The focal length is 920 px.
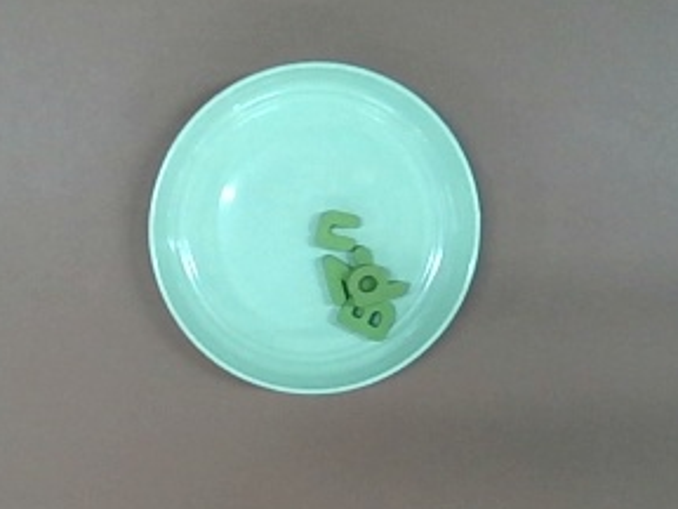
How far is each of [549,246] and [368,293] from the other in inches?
4.75

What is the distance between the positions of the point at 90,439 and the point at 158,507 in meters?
0.06

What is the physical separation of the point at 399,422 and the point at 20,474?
252 millimetres

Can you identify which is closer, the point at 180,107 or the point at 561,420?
the point at 180,107

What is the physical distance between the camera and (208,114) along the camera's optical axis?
54.9 cm

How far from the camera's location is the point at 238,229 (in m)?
0.57

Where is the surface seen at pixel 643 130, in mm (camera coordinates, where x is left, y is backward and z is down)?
(-187, -603, -75)

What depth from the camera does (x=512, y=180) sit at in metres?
0.60

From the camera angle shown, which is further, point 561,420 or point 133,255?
point 561,420

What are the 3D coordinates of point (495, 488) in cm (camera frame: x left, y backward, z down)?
(-10.2, -60.7, 15.5)

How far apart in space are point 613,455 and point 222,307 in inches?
10.80

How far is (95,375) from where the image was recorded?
0.57 meters

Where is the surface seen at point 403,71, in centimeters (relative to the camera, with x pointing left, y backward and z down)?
(-3.8, -58.4, -11.1)

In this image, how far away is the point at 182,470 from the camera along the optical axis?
0.58m

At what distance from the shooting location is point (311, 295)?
1.907 ft

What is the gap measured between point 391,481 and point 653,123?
278 mm

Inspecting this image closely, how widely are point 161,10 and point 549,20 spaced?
9.35 inches

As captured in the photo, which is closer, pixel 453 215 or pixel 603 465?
pixel 453 215

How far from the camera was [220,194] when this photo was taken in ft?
1.87

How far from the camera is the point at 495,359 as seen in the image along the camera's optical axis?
602 mm

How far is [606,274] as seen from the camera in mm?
606
